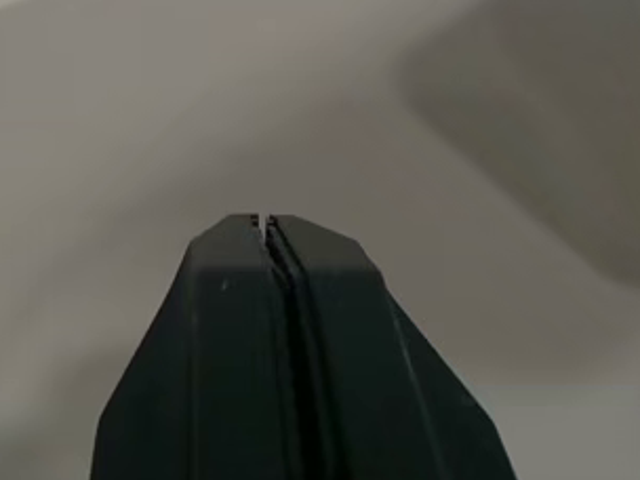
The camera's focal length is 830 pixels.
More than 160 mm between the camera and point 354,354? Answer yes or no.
No.
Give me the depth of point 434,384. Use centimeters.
Maybe 7.1 cm.
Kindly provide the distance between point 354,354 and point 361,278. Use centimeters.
My estimate is 1.0 cm.
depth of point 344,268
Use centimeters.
7.8 cm or so.
